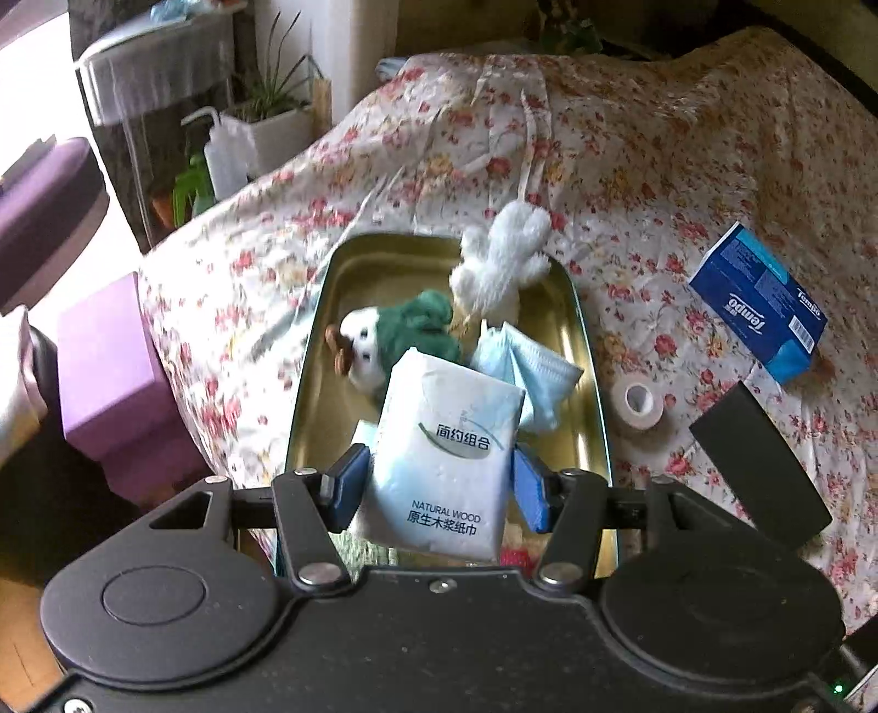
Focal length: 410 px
Query: left or right: which way does the fluffy white plush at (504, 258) go to reach the white squeeze bottle?
Result: left
Query: Does the green plant have to move farther from or closer to the camera to get to the small tissue pack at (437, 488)?
Result: closer
Query: Is the width of the small tissue pack smaller than 1.3 inches?
Result: no
Query: In image coordinates, is the green plant located right or left of the small tissue pack?
Result: left
Query: Seen from the camera, does the small tissue pack have to move closer or farther to get over to the fluffy white plush?
Result: farther
Query: With the small tissue pack as the fixed target, is the white squeeze bottle moved down or up in the image?
Result: down
Query: In image coordinates, must the small tissue pack move up or down to reach the green plant?
Result: up
